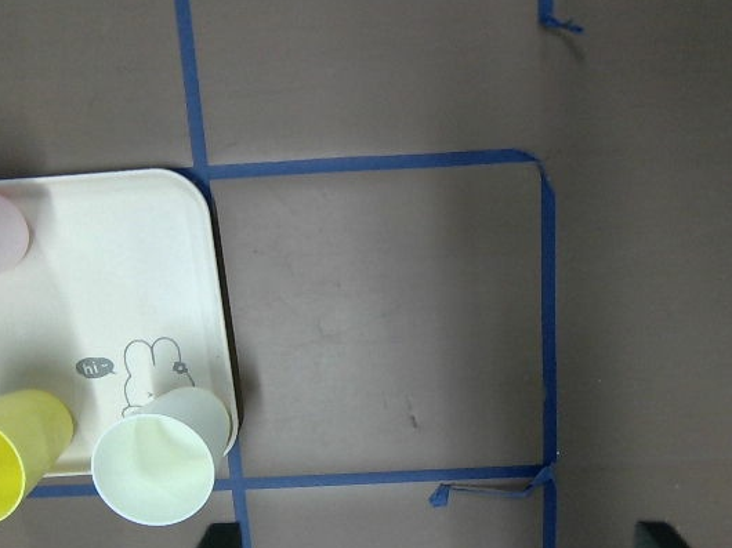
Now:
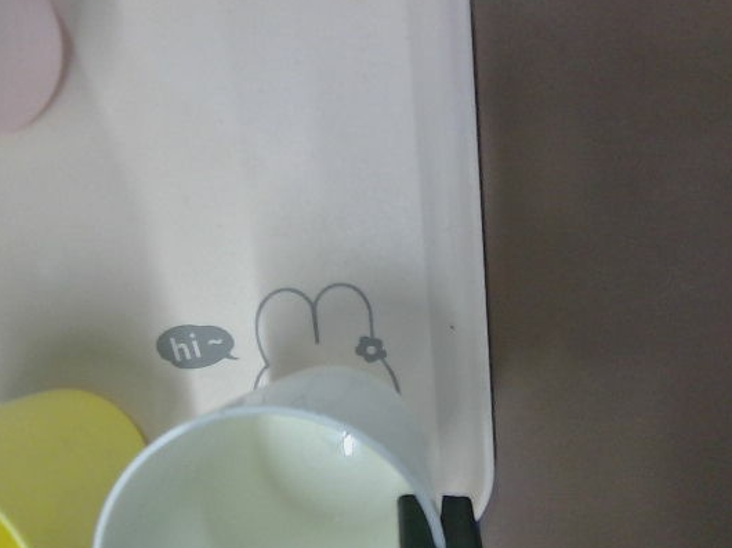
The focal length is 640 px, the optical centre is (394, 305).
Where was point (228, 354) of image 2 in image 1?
[111, 371]
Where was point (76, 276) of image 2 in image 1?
[36, 335]
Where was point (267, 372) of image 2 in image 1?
[130, 379]
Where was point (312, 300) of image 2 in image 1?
[151, 345]
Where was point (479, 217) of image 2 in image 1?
[225, 308]
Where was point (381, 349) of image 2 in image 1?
[185, 368]
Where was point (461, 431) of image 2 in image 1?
[224, 406]
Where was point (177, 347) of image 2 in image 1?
[86, 368]
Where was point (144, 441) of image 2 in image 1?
[69, 412]
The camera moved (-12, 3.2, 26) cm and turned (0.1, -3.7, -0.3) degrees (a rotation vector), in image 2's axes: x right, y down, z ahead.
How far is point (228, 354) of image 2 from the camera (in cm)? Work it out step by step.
Same point in image 1: (111, 371)
Lens distortion: small
With the camera's turn undone = (111, 371) rotated by (-0.1, 3.7, 0.3) degrees = (159, 369)
Disparity in x = 159 - 228 = -69 px
Pixels from centre = 159 - 394 = -235 px
Depth = (focal length * move right - pixels from centre * move ahead) / disparity = (640 * (-12) - (-235) * 26) / (-69) = (-7680 - (-6110)) / (-69) = -1570 / (-69) = 22.8 cm
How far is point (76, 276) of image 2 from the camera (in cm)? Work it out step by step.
Same point in image 1: (36, 335)
Lens distortion: small
With the camera's turn undone = (36, 335) rotated by (-0.1, 3.7, 0.3) degrees = (88, 333)
Disparity in y = 333 - 276 = 57 px
Pixels from centre = 333 - 305 = 28 px
Depth = (focal length * move down - pixels from centre * move ahead) / disparity = (640 * 3.2 - 28 * 26) / 57 = (2048 - 728) / 57 = 1320 / 57 = 23.2 cm
